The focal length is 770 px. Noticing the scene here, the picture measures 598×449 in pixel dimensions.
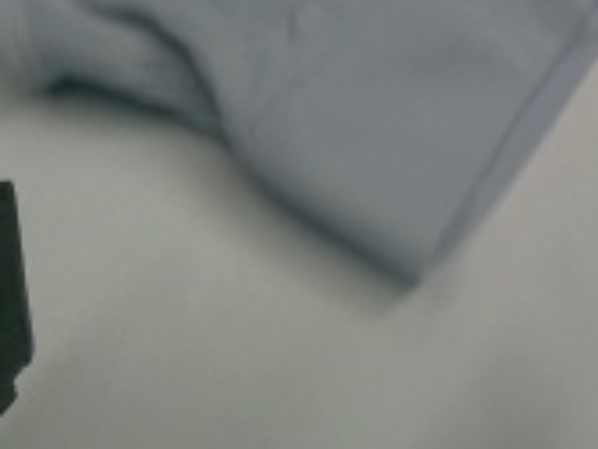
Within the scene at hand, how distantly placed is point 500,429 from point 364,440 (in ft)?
0.103

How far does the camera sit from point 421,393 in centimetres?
18.2

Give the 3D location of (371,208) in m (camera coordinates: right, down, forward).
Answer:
(0.018, -0.004, 0.191)

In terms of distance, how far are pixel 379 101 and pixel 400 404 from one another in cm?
8.3

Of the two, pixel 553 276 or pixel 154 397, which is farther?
pixel 553 276

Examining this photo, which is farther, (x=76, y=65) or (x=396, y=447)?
(x=76, y=65)

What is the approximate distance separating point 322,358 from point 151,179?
0.238ft

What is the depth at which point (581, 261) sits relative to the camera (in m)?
0.206

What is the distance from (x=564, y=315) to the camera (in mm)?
195

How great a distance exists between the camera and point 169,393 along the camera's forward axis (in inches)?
7.11

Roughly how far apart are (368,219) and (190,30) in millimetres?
74

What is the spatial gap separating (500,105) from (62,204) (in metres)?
0.132

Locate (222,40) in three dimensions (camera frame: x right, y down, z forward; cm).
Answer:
(-2.1, -5.1, 21.1)

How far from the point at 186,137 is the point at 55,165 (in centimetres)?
3.8

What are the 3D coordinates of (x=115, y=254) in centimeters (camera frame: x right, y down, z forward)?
(-4.7, 0.8, 20.3)

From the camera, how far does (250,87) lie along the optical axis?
20.4 centimetres

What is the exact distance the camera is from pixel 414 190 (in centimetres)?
19.9

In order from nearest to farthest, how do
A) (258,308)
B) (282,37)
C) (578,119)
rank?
(258,308) → (282,37) → (578,119)

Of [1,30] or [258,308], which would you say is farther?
[1,30]

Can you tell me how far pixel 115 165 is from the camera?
0.222 m

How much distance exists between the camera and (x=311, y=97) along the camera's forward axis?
0.207 metres

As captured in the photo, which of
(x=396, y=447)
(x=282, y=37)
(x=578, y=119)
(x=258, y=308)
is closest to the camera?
(x=396, y=447)

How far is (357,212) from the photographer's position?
191 mm
